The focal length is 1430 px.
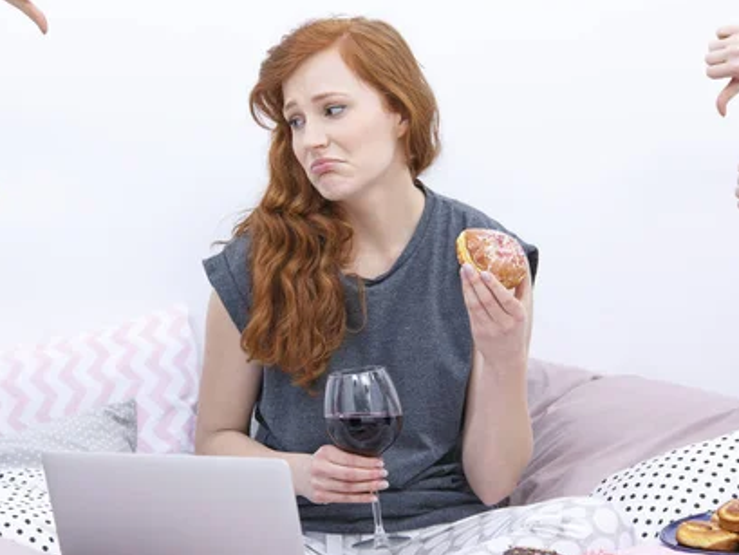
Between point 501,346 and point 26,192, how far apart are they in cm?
135

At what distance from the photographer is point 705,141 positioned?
342 cm

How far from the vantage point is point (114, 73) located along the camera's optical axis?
3.39 metres

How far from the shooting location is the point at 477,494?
2774 millimetres

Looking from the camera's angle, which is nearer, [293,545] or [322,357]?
[293,545]

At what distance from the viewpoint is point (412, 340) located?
2.79 m

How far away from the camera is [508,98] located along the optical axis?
11.3ft

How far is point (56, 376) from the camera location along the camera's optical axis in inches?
124

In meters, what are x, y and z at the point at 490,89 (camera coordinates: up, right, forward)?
(0.45, 0.29, 3.45)

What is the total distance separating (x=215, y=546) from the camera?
1.70 m

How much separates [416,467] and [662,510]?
0.47m

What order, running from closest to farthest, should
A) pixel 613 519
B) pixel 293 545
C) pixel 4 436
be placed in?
1. pixel 293 545
2. pixel 613 519
3. pixel 4 436

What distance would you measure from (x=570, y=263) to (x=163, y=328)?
38.7 inches

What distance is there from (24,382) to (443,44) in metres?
1.26

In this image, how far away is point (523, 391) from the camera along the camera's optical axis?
104 inches

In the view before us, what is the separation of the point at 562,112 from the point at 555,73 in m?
0.10

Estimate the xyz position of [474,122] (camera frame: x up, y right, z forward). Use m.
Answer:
(0.37, 0.25, 3.45)

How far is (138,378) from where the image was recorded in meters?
3.18

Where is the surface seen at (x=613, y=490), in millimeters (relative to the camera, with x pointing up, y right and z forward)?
(-405, 463, 2719)

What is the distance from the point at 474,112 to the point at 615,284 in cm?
53

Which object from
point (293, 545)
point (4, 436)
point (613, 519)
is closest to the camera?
point (293, 545)

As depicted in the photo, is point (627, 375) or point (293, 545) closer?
point (293, 545)
